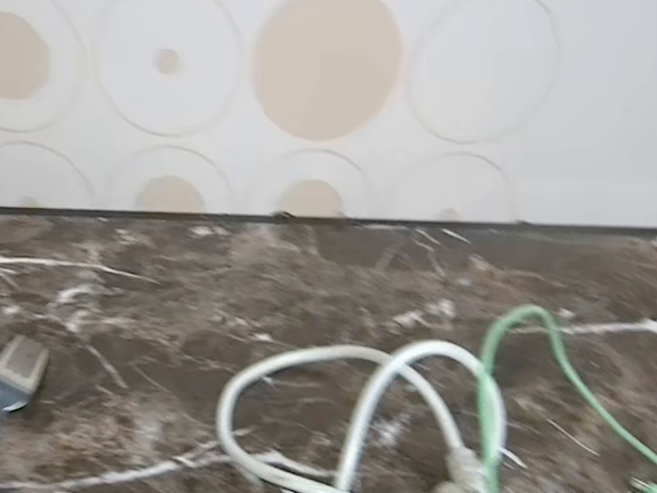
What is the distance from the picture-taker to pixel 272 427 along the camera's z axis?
0.365 meters

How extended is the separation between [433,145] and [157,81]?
0.210 meters

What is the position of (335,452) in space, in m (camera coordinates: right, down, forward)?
(0.001, 0.102, 0.359)

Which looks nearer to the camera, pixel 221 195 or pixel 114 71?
pixel 114 71

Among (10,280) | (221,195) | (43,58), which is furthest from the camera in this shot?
(221,195)

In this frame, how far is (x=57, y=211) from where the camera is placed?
0.499 m

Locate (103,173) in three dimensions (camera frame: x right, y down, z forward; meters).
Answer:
(-0.175, -0.052, 0.513)

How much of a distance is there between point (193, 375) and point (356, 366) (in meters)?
0.097

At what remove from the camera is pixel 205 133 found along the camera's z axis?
50.8 cm

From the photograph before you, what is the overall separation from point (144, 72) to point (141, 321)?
171 mm

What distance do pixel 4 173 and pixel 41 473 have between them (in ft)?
0.863

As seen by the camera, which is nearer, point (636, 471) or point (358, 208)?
point (636, 471)

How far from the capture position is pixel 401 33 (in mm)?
493

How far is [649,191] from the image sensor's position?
591 mm

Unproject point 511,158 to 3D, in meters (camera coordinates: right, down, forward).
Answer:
(0.134, -0.060, 0.557)

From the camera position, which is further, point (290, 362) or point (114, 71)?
point (114, 71)

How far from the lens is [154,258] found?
0.459m

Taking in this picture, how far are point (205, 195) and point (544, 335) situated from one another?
26.1 centimetres

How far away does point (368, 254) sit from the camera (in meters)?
0.493

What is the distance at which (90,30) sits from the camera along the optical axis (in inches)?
17.96

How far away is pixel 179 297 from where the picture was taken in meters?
0.432

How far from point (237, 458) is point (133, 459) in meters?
0.054

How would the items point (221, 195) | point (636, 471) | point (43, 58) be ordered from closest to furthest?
point (636, 471) → point (43, 58) → point (221, 195)
